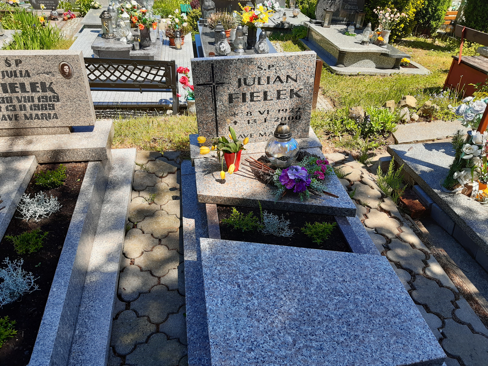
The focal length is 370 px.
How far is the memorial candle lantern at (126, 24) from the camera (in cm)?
426.8
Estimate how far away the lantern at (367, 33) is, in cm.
539.4
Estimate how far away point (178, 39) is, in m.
4.544
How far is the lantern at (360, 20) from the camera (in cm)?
610.0
